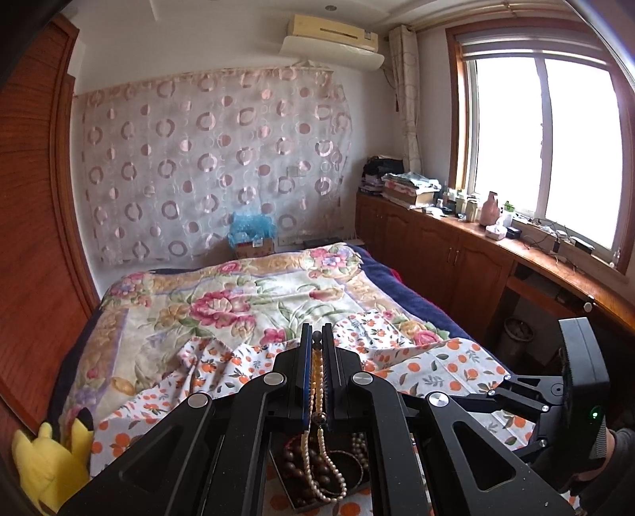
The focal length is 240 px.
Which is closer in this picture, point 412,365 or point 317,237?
point 412,365

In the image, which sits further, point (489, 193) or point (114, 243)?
point (114, 243)

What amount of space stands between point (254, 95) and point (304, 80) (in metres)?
0.434

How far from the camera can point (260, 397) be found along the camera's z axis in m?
0.070

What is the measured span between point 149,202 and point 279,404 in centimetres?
199.1

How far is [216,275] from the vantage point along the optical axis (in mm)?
1186

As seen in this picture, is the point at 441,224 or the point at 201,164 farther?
the point at 201,164

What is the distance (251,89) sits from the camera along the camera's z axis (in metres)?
1.441

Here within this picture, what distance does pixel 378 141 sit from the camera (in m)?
2.021

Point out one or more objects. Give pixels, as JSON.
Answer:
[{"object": "pearl necklace", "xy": [317, 381]}, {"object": "yellow plush toy", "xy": [52, 460]}]

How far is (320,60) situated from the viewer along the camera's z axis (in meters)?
1.505

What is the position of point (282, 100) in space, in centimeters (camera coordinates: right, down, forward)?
(-27.1, -133.2, 157.2)

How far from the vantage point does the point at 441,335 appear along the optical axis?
0.811 m

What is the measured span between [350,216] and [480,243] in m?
1.298

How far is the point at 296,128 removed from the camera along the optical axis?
1.718 m

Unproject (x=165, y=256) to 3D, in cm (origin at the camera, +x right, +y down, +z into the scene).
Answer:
(-124.3, -11.3, 172.1)

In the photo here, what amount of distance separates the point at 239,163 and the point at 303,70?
958 mm

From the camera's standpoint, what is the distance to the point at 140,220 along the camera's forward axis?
59.72 inches
